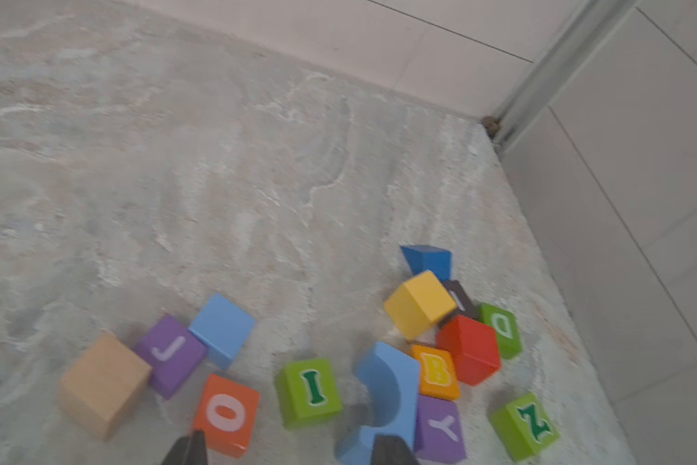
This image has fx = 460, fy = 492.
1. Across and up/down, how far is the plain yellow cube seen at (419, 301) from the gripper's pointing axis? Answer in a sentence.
Move the gripper 8.9 centimetres to the right and 11.4 centimetres down.
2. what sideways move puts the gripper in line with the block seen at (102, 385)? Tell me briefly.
Looks like 8.6 centimetres to the left.
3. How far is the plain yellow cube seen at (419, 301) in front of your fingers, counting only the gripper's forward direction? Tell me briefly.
18.8 centimetres from the fingertips.
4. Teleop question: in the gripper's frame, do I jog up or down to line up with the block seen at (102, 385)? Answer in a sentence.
In the end effector's frame, the vertical direction toward the block seen at (102, 385) is down.
